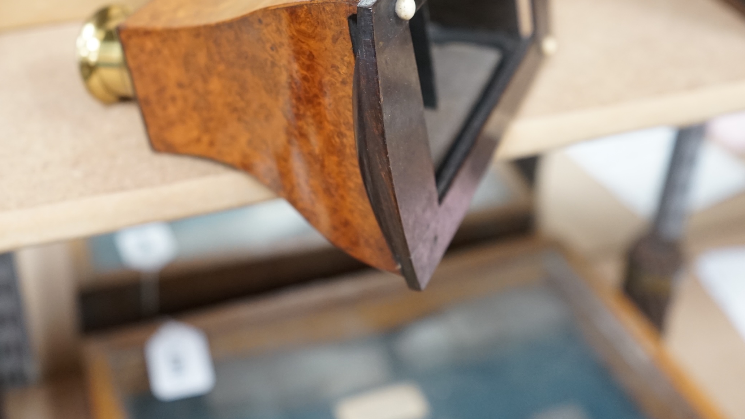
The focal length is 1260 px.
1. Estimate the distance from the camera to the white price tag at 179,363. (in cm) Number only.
72.0
